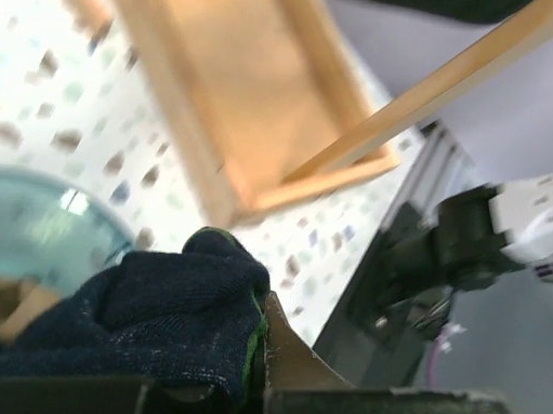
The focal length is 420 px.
* **depth reading for the dark navy sock at <165, 301> (inches):** 3.9
* **point <272, 182> depth estimate (inches):** 17.2
* **point <232, 68> camera depth (inches):** 18.1
* **Distance (the dark navy sock at <165, 301>, point <232, 68>) (inches):** 15.7
* **camera depth of point <29, 245> (inches):** 10.3
* **which farther point <136, 1> or point <285, 361>:** point <136, 1>
